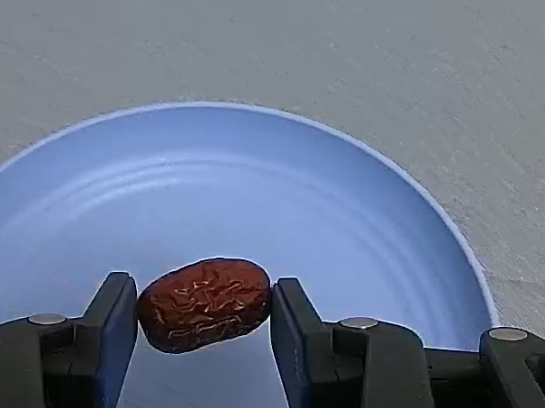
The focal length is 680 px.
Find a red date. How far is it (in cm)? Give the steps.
Position in the image: (204, 303)
Endpoints: (193, 263), (217, 342)
Apparent size = sqrt((217 - 193)^2 + (342 - 263)^2) = 83 px
Actual size: about 1.8 cm
Distance from the camera = focal length * actual size / apparent size = 680 * 1.8 / 83 = 14.7 cm
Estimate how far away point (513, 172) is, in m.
0.257
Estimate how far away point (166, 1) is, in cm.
33.9
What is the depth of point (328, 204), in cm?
24.3
